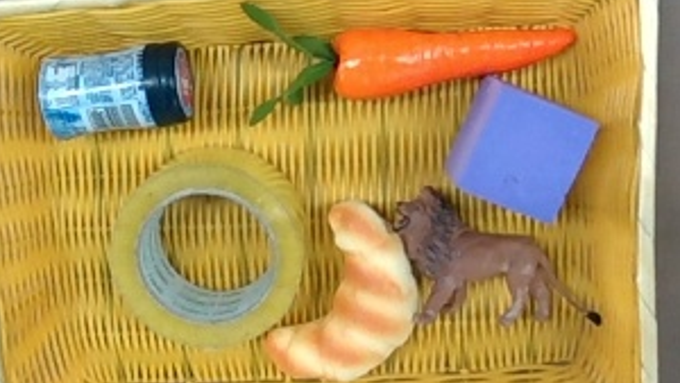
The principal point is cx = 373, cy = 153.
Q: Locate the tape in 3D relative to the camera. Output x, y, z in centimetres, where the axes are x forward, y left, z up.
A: (51.8, 10.8, -9.5)
